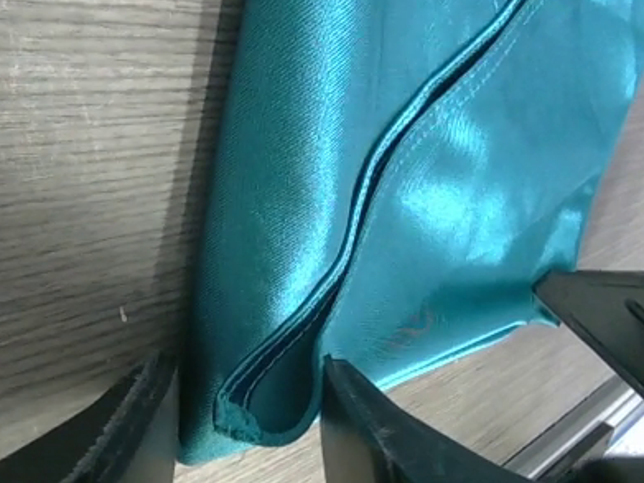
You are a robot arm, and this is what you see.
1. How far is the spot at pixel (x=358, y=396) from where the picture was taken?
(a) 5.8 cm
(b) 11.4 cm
(b) 11.4 cm
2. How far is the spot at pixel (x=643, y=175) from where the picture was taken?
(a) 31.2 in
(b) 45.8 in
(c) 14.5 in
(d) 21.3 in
(c) 14.5 in
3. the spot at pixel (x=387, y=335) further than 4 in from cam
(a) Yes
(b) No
(a) Yes
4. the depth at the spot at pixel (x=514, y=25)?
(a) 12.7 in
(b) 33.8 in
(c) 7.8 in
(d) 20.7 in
(c) 7.8 in
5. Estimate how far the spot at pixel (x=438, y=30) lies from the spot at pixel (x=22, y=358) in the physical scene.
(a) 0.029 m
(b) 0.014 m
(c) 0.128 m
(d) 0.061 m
(c) 0.128 m
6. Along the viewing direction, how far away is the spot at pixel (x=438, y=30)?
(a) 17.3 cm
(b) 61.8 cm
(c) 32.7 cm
(a) 17.3 cm
